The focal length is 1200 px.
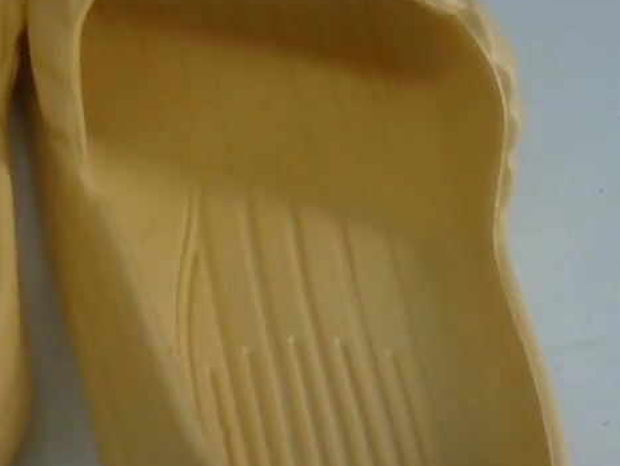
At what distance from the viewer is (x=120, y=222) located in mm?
247

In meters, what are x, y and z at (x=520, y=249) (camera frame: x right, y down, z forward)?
(0.051, 0.004, 0.286)

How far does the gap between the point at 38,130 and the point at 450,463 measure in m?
0.103

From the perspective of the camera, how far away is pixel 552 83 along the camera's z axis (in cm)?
33.7

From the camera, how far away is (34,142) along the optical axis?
249mm

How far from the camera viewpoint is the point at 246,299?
0.241 m

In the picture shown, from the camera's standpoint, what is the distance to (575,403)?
25.6cm

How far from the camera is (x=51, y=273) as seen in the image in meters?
0.246

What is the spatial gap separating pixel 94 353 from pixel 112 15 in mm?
92

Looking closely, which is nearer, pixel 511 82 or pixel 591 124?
pixel 511 82

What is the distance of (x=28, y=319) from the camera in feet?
0.782

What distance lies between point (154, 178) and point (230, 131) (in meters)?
0.023

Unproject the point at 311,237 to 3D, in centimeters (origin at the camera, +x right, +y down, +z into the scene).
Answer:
(0.0, 0.1, 25.6)

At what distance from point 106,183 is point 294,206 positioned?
4.0cm

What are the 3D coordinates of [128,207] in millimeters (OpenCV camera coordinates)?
(-37, -5, 249)

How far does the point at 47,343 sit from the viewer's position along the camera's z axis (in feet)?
0.776

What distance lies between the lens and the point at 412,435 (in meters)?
0.225

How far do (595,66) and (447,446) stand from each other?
0.534ft

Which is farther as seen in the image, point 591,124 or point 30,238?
point 591,124

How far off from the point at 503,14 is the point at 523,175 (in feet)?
0.234
